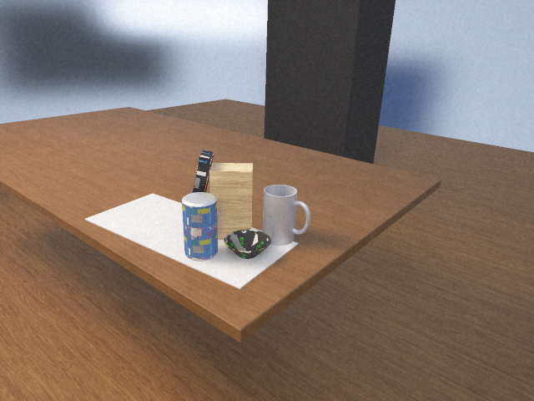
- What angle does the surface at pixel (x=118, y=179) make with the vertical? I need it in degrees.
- 90 deg.
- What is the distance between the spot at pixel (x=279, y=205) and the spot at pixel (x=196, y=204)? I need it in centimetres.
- 17 cm.
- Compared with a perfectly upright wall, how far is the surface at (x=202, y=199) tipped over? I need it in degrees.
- 89 deg.
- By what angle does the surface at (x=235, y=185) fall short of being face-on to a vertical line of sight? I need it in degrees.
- 90 deg.
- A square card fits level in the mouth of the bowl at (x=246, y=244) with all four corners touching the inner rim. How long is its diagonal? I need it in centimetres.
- 9 cm.
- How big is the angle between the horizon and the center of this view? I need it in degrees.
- 23 deg.
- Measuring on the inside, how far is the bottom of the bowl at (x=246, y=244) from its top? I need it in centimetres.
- 3 cm.
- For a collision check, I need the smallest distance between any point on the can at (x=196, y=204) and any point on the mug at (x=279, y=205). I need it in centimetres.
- 11 cm.
